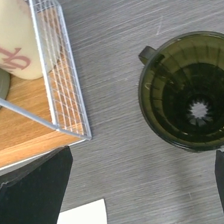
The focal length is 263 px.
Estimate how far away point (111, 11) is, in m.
0.349
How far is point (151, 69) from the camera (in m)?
0.238
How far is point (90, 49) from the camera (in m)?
0.345
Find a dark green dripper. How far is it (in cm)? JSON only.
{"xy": [199, 91], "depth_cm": 28.5}
